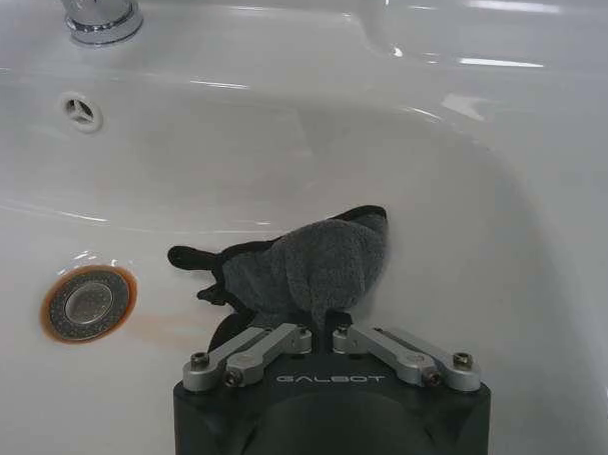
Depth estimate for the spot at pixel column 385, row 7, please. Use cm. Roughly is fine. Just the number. 27
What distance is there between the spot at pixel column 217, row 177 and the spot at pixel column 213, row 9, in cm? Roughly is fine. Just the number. 13
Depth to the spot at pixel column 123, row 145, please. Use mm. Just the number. 273
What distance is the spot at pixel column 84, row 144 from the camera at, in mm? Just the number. 278
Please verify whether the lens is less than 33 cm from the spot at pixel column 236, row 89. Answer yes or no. yes
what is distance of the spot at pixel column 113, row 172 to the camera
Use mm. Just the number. 289
